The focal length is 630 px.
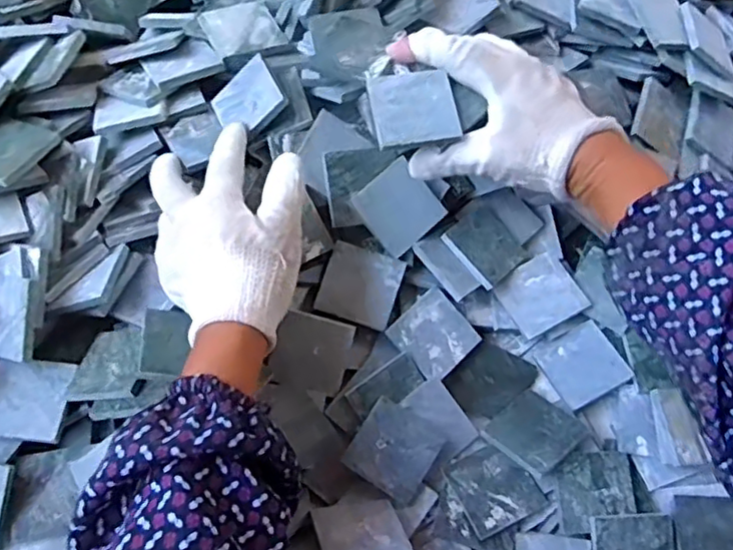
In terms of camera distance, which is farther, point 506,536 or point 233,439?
point 506,536

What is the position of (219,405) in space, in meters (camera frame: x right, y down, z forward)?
(-0.069, 0.062, 0.296)

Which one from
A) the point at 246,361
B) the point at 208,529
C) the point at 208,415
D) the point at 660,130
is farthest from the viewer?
the point at 660,130

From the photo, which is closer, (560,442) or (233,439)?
(233,439)

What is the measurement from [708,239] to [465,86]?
0.564 feet

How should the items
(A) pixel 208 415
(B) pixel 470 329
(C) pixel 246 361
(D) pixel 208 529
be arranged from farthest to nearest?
(B) pixel 470 329 > (C) pixel 246 361 > (A) pixel 208 415 > (D) pixel 208 529

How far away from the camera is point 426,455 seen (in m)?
0.383

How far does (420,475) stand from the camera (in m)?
0.379

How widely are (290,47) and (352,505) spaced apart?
12.32 inches

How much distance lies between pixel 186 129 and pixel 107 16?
0.146 meters

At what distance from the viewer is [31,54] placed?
0.457 meters

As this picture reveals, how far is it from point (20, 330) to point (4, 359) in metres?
0.023

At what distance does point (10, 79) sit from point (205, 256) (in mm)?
207

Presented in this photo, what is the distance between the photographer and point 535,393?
419 millimetres

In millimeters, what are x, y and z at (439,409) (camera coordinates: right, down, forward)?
(47, 87, 401)

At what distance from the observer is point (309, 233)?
16.48 inches

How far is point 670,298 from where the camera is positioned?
0.309 m

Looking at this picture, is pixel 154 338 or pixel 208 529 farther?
pixel 154 338

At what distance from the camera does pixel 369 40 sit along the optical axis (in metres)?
0.430

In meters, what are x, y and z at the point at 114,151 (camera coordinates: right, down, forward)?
(-0.173, -0.084, 0.449)

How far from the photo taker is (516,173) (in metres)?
0.374

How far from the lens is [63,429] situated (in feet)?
1.271

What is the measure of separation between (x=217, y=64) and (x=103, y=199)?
12.1 cm
